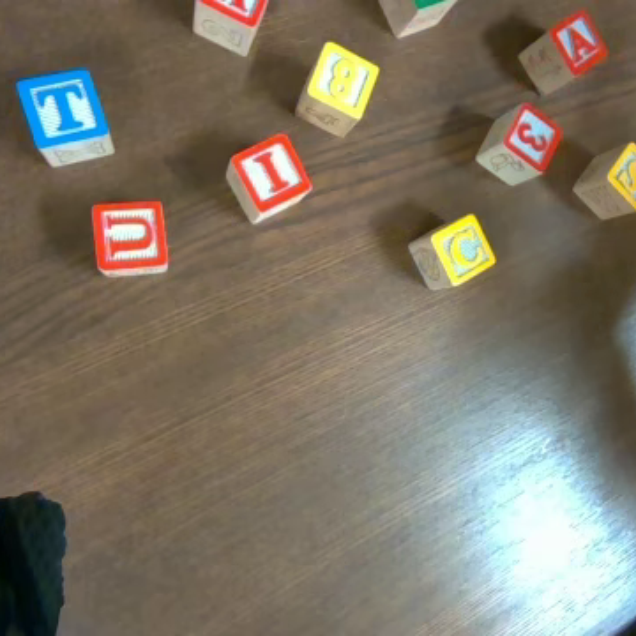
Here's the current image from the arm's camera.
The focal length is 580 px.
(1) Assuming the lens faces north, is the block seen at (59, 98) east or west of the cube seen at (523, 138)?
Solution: west
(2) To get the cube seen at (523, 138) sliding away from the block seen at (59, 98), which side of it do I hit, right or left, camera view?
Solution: left
